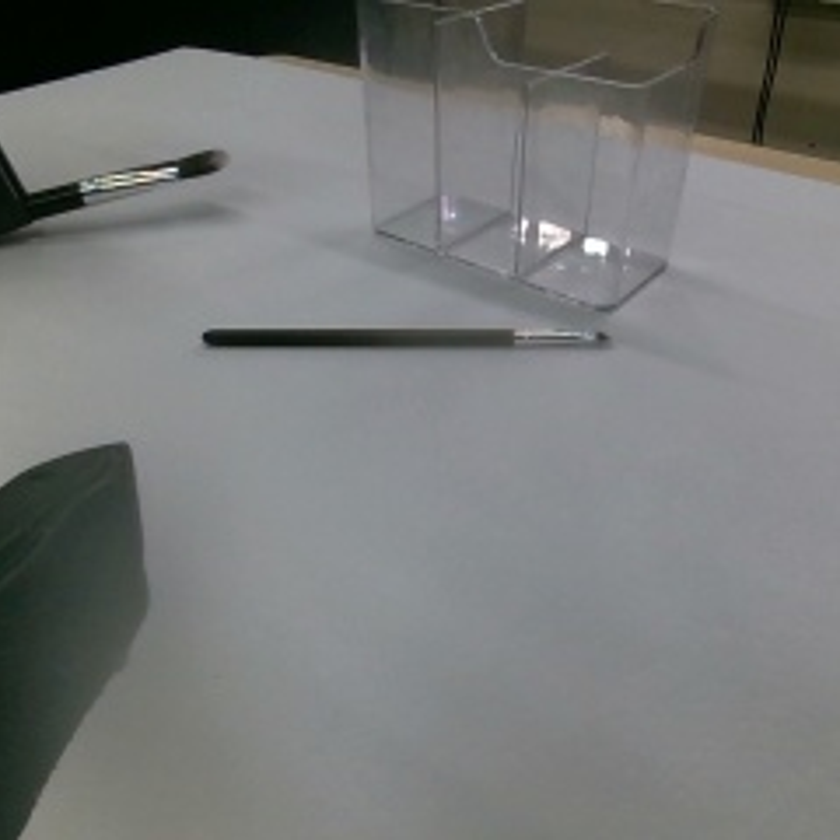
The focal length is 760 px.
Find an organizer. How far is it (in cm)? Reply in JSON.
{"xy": [530, 113], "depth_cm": 27.0}
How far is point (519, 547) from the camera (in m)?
0.20
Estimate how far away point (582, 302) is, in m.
0.30
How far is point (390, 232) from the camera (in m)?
0.35
